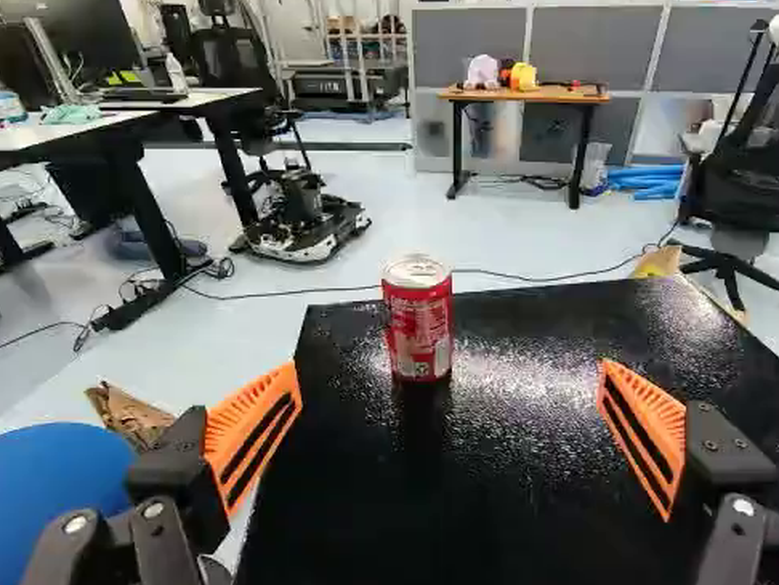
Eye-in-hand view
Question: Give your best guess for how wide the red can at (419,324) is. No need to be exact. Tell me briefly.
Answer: roughly 5 centimetres

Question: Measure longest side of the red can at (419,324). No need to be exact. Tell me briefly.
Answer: Approximately 11 centimetres.

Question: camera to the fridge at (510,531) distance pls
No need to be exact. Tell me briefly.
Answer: Somewhere near 25 centimetres.

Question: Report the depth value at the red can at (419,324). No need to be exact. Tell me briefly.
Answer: Approximately 31 centimetres.

